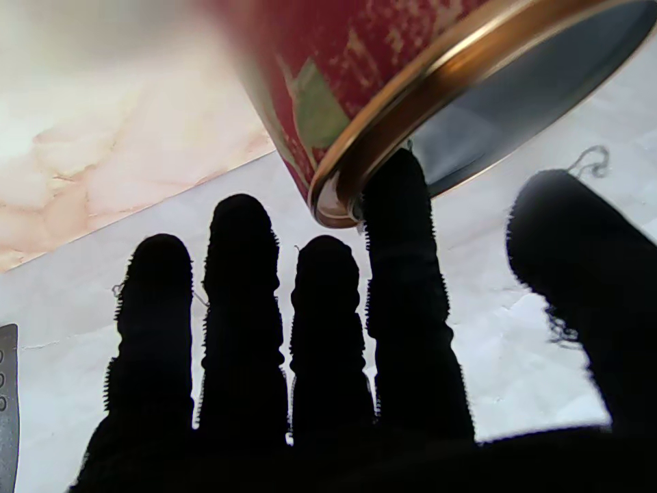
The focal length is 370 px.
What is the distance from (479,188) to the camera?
418 mm

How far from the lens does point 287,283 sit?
1.159 feet

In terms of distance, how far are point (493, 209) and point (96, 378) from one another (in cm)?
41.2

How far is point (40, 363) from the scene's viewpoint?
30.2cm

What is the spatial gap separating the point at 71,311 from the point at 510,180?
18.08 inches

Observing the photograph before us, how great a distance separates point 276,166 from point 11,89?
0.783ft

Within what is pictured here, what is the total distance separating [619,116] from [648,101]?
1.44 inches

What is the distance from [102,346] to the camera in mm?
311

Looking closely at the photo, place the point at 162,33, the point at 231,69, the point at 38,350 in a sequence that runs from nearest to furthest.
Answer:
the point at 162,33, the point at 231,69, the point at 38,350

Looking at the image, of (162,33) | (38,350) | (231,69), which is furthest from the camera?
(38,350)

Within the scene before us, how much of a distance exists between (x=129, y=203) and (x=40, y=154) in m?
0.098

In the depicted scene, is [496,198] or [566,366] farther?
[496,198]

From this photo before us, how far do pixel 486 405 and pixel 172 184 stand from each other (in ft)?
1.097

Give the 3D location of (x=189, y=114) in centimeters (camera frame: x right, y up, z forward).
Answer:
(-10.5, 10.0, 27.3)

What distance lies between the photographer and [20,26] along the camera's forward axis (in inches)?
6.50

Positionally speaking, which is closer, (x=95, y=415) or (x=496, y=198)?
(x=95, y=415)

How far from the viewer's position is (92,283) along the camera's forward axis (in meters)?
0.329

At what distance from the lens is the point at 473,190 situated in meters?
0.417

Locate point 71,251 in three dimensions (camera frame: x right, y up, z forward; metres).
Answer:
(-0.242, -0.005, 0.334)

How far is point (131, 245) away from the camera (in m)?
0.343

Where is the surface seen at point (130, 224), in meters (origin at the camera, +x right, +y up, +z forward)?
(-0.191, 0.021, 0.347)

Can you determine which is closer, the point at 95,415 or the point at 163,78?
the point at 163,78

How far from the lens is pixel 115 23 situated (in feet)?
0.618
